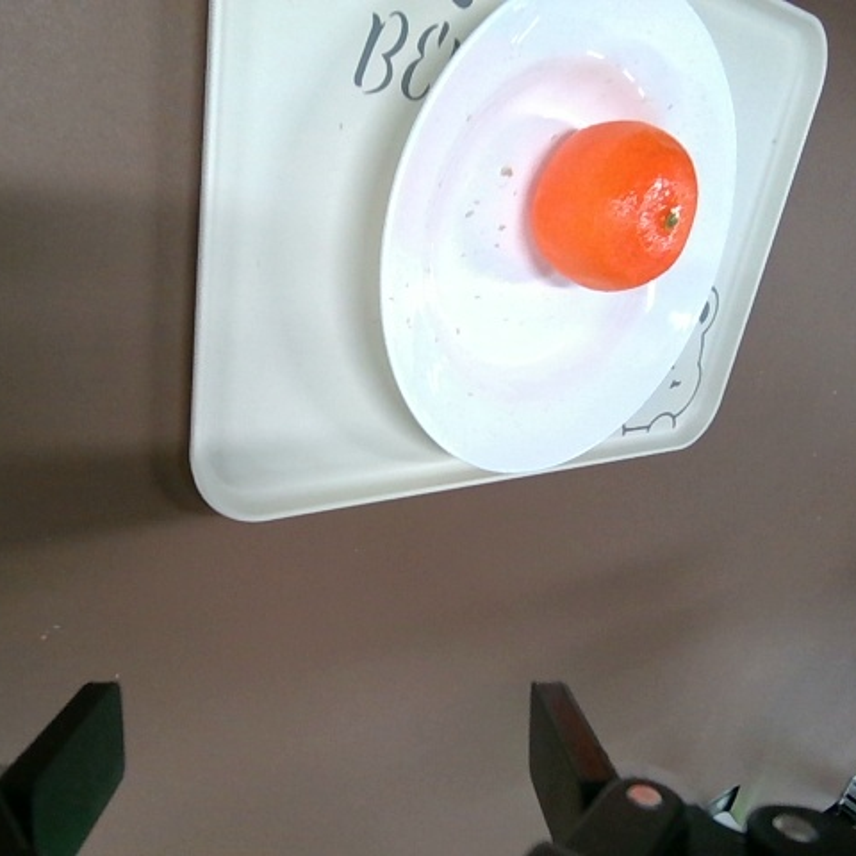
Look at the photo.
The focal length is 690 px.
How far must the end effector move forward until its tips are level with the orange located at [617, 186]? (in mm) About 147 millimetres.
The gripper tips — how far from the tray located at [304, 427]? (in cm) The tray located at [304, 427] is 17.4 centimetres away.
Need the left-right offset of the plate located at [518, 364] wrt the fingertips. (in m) Just about 0.089 metres right.
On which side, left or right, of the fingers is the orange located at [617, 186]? Confirmed: right.
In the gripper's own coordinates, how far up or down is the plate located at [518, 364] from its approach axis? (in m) Go 0.082 metres up.
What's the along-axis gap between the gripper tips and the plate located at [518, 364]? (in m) Approximately 0.217 metres.
